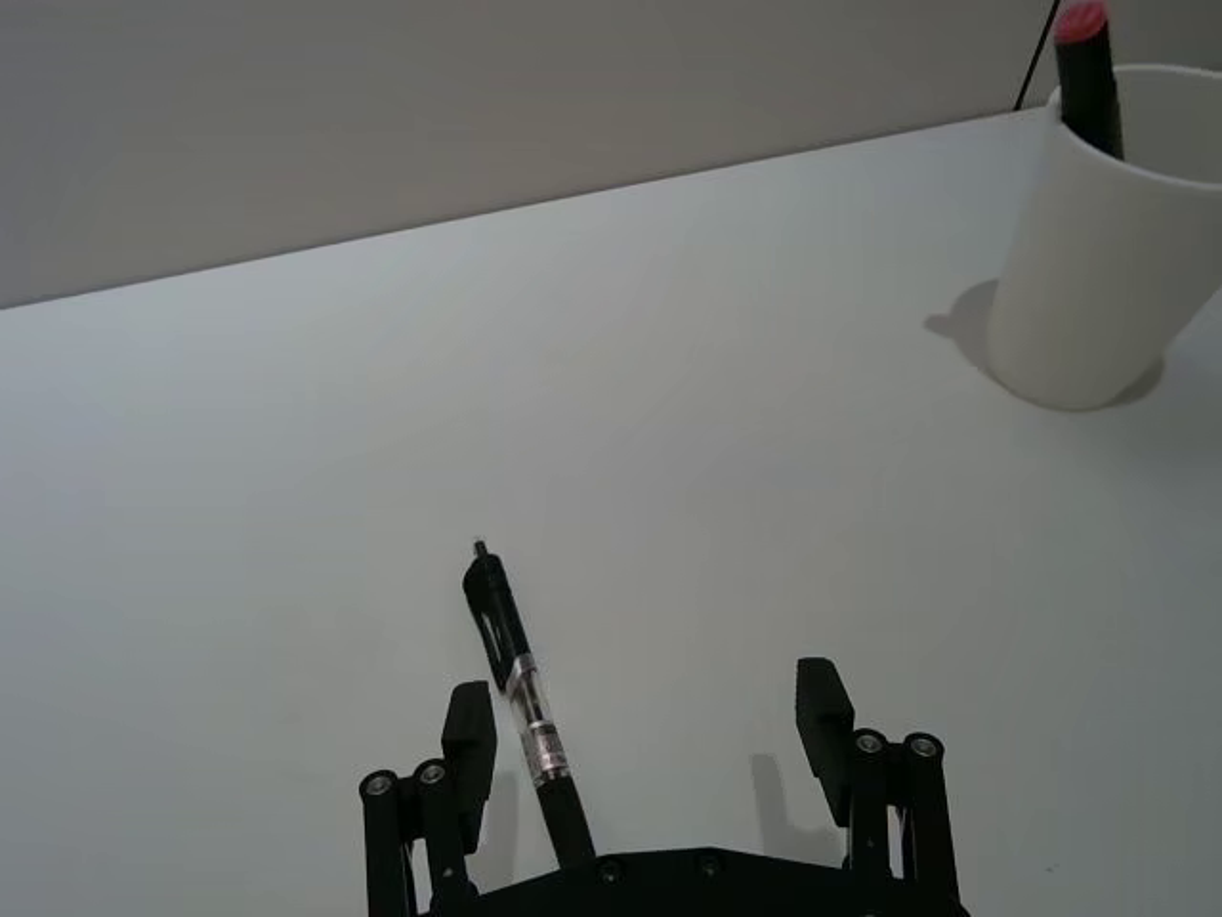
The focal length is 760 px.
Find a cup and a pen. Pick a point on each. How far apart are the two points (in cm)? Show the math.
Cup: at (1114, 262), depth ≈ 26.3 cm
Pen: at (485, 583), depth ≈ 26.8 cm
Gap in the image plane ≈ 25.0 cm
Depth gap = 26.8 − 26.3 = 0.5 cm
Distance = √(gap in the image plane² + depth gap²) = √(25.0² + 0.5²) = 25.0 cm
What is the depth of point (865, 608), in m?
0.270
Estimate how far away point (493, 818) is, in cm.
23.1
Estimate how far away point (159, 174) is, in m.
0.364
